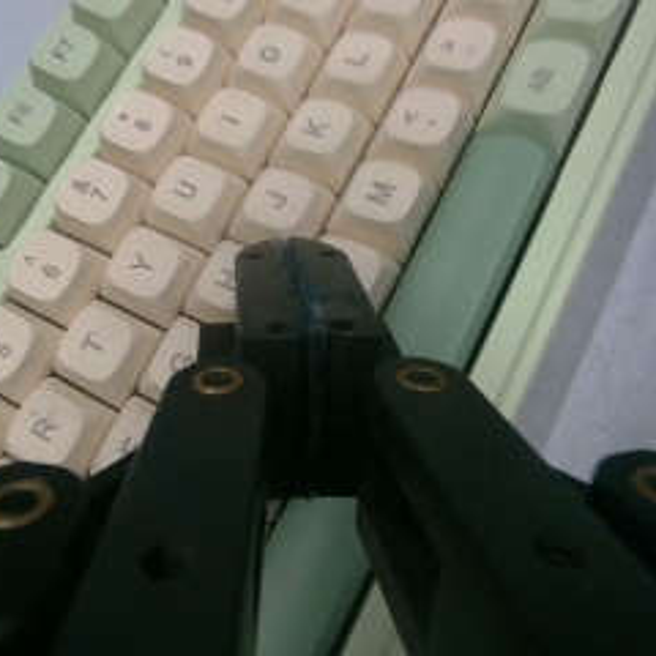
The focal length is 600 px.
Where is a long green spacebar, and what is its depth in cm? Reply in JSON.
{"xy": [460, 247], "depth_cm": 13.2}
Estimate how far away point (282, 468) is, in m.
0.090
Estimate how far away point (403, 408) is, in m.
0.072
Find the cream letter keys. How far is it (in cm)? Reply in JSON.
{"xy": [146, 274], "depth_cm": 14.1}
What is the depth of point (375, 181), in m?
0.141
